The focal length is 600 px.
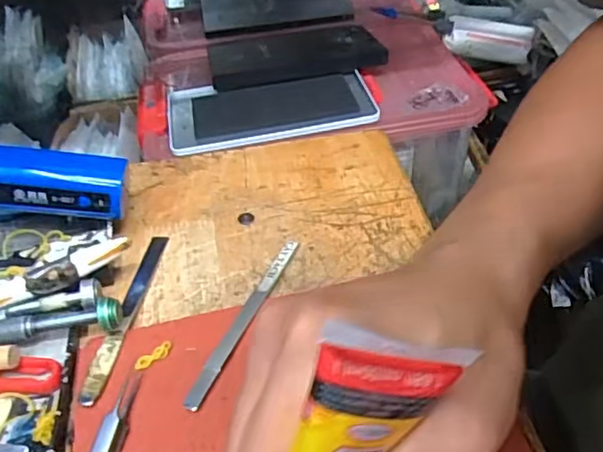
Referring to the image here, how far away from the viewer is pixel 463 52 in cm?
67.0

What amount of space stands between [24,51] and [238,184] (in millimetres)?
447

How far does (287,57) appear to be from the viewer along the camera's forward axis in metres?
0.575

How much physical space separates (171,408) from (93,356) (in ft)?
0.186

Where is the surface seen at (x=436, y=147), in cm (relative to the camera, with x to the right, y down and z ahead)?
(12.7, -7.4, 56.3)

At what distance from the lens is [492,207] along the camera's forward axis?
0.827 ft

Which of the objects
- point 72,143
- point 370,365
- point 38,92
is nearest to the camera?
point 370,365

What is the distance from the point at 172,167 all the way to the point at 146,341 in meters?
0.164

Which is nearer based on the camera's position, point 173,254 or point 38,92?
point 173,254

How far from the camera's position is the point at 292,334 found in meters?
0.181

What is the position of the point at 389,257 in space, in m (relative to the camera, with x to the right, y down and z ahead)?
(0.054, 0.019, 0.369)

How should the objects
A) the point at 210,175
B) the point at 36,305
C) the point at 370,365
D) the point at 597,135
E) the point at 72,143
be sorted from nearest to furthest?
the point at 370,365 → the point at 597,135 → the point at 36,305 → the point at 210,175 → the point at 72,143

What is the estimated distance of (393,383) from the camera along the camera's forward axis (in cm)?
16.1

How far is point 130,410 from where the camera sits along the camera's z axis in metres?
0.292

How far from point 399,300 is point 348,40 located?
45.5cm

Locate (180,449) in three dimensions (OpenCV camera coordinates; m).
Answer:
(-0.056, 0.104, 0.278)

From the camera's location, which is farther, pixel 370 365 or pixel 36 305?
pixel 36 305

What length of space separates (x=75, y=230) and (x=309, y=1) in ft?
1.372

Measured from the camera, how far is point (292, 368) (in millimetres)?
177

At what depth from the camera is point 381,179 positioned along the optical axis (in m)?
0.424

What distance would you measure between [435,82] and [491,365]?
1.427ft

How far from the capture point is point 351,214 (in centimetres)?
40.0

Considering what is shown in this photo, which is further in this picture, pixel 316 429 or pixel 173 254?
pixel 173 254
